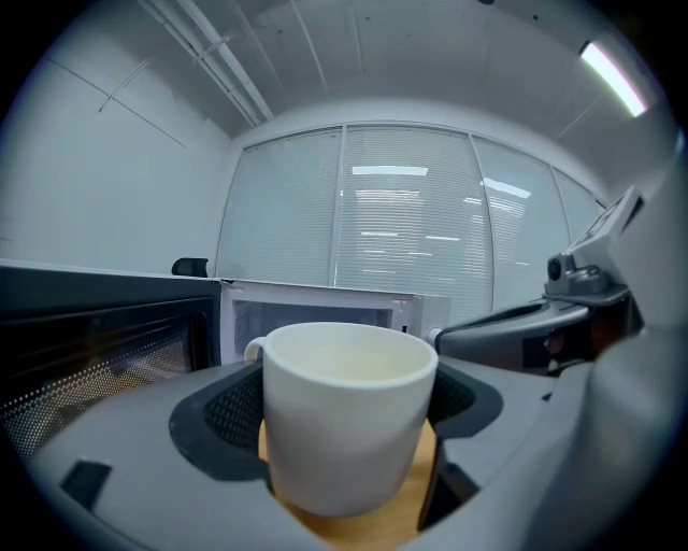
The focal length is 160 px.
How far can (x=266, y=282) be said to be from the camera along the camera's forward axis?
244 millimetres

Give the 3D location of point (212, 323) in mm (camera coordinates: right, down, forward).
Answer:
(-188, 67, 190)

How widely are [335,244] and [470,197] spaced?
1.09 metres

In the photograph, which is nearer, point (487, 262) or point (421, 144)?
point (487, 262)

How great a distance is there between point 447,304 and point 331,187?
1.18 meters

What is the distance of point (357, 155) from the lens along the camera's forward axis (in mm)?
1148

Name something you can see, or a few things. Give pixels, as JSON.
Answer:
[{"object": "cream cup", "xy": [342, 414]}]

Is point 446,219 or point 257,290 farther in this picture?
point 446,219

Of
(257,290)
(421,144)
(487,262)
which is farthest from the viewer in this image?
(421,144)

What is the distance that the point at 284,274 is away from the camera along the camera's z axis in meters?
1.18

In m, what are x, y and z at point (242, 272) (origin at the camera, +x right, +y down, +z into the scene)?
(-0.865, -0.031, 1.251)

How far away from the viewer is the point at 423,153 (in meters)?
1.06

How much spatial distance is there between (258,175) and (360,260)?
1294 mm

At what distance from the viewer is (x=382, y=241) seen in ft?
3.52

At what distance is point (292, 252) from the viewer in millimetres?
1181

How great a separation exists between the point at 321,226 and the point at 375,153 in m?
0.76

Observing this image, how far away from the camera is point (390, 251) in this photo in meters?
1.06

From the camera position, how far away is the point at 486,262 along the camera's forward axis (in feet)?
3.03
